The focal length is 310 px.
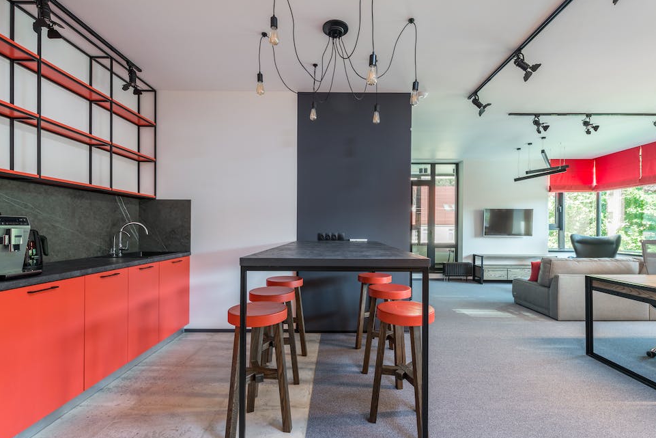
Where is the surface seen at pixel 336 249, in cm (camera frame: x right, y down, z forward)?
(6, 20, 200)

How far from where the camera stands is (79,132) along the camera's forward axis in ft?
8.06

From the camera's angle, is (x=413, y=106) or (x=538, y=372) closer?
(x=538, y=372)

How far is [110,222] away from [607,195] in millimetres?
9481

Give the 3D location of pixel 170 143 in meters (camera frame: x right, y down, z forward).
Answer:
(-1.80, -0.86, 3.63)

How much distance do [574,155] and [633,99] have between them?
11.5 ft

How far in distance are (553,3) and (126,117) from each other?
154 inches

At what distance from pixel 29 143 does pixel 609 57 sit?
4902 mm

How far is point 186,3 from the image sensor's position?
2.26 meters

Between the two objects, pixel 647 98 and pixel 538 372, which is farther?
pixel 647 98

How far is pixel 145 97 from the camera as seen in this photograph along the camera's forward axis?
11.9 feet

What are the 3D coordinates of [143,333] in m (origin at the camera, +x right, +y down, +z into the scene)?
(-1.60, 1.00, 2.71)

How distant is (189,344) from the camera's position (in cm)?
317

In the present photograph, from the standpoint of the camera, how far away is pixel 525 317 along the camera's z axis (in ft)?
13.4

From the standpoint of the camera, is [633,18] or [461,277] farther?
[461,277]

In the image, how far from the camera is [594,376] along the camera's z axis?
7.76ft

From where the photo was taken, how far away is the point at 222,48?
2.82 metres

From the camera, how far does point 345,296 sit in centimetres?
350

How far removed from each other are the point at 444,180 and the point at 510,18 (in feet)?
18.6

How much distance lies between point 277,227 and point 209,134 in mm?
1336

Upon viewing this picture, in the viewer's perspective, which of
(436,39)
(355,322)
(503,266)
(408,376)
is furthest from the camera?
(503,266)

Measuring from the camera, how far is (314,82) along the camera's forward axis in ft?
11.2

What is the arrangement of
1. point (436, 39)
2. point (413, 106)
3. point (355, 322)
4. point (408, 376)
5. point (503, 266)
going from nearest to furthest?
1. point (408, 376)
2. point (436, 39)
3. point (355, 322)
4. point (413, 106)
5. point (503, 266)
